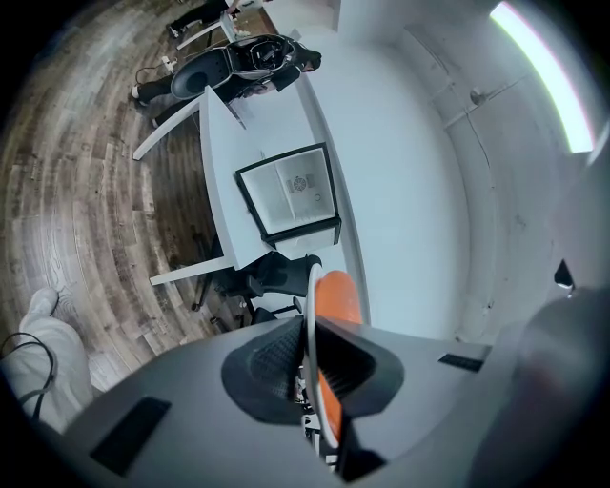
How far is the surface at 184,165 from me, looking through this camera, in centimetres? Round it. 106 cm
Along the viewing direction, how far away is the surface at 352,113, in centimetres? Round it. 119 cm
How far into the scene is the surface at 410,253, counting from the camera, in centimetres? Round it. 138 cm
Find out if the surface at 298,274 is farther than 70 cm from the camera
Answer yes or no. yes
